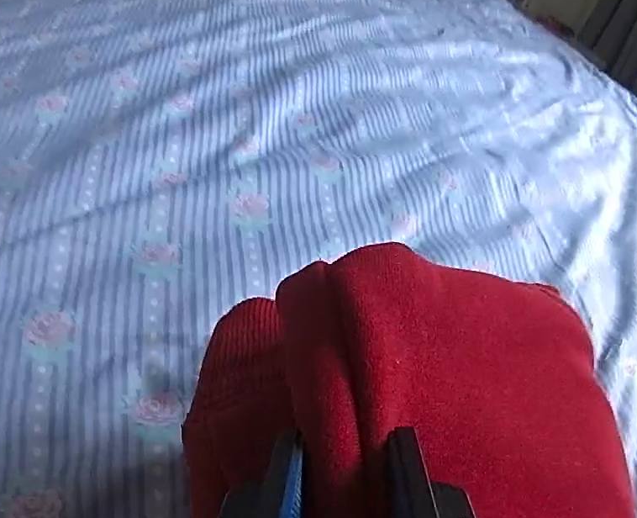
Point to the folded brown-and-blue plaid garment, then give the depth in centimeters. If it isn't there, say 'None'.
None

How far off is the folded red fleece garment located at (436, 379) from whoever took this picture? If it isn't there, say 'None'.
14.1 centimeters

How far away from the viewer does the point at (262, 348) sit?
14.9 centimeters

Order the point at (474, 2) and the point at (351, 205) by distance to the camera: which is closest?
the point at (351, 205)

